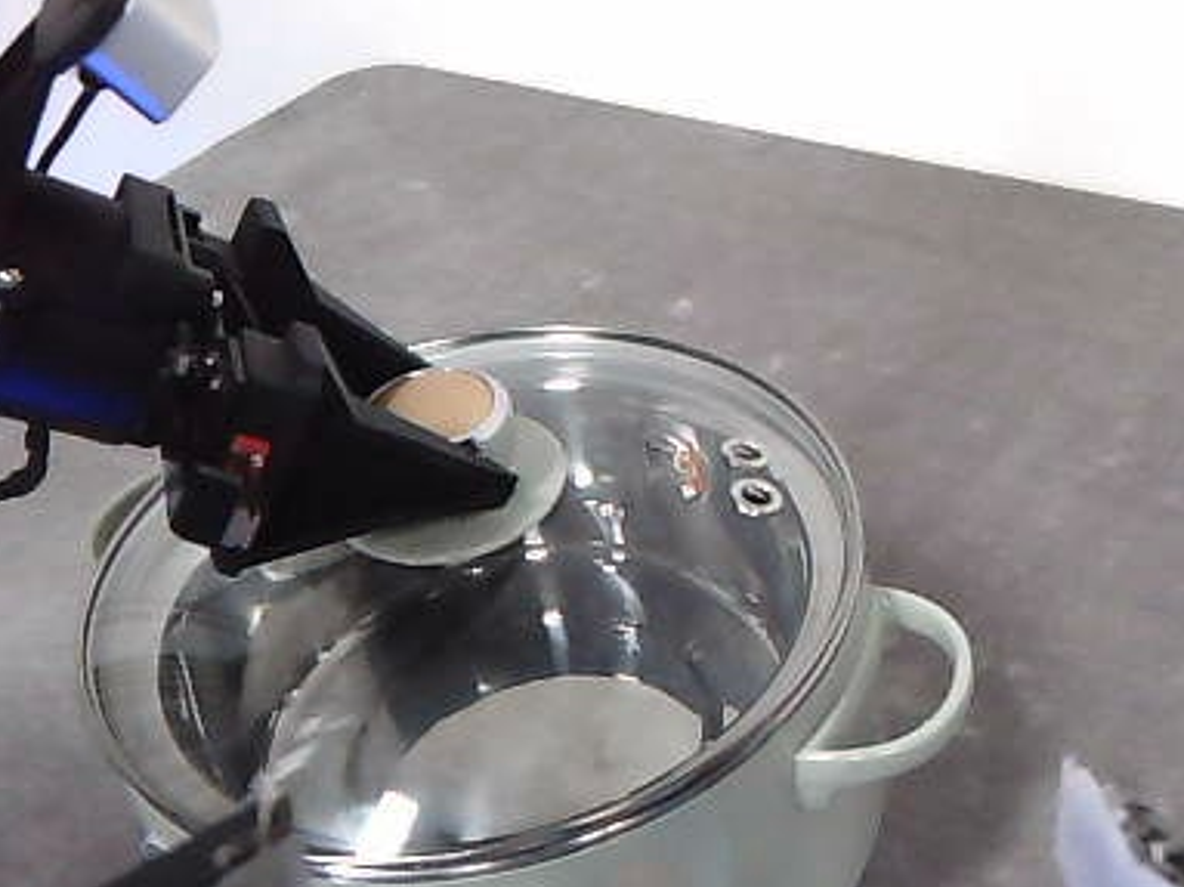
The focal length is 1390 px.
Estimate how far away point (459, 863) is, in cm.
35.0
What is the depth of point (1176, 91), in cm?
76.6
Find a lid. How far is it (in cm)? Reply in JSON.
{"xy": [486, 712], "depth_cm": 54.8}
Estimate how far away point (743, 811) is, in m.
0.376
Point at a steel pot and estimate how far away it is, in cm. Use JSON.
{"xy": [561, 860], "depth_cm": 35.4}
